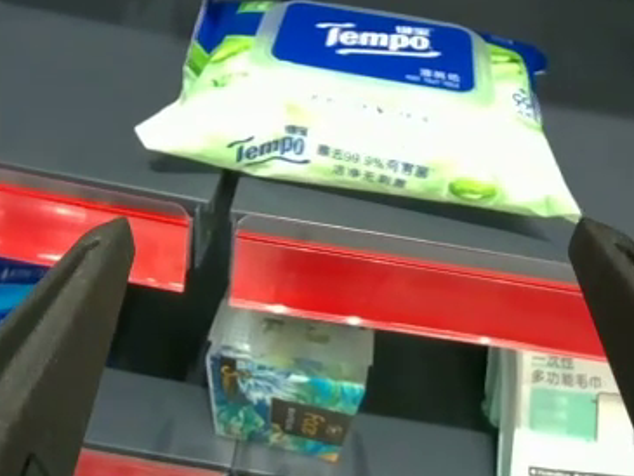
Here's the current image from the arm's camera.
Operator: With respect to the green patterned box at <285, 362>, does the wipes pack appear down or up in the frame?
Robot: Up
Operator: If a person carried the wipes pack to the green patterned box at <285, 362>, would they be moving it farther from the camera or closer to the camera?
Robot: Farther
